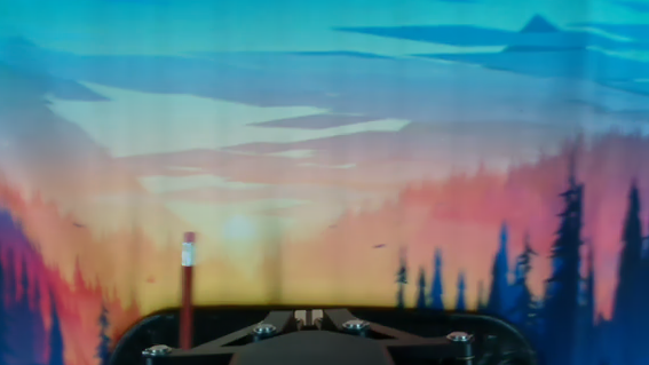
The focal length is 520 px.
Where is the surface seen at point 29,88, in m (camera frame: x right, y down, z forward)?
(-0.199, -0.063, 0.346)

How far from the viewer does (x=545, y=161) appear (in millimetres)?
356

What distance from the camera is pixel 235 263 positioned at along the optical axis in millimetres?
361

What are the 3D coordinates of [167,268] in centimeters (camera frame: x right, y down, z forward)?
(-11.0, 6.0, 36.0)

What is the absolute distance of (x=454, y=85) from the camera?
1.151ft

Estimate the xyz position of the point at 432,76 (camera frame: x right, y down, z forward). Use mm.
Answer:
(72, -72, 350)

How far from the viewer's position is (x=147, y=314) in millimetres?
362

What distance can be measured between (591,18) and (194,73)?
26.7 centimetres

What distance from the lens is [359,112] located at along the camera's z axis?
1.155ft

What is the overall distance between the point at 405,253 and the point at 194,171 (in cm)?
15.7

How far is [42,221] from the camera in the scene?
35.5 cm

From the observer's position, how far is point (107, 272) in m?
0.359

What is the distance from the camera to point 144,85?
0.348 metres

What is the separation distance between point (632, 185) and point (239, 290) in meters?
0.280

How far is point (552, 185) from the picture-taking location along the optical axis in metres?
0.357

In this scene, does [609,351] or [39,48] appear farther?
[609,351]

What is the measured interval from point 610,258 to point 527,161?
0.090m

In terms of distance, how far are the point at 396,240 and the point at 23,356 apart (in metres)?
0.277

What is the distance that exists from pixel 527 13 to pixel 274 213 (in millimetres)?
216
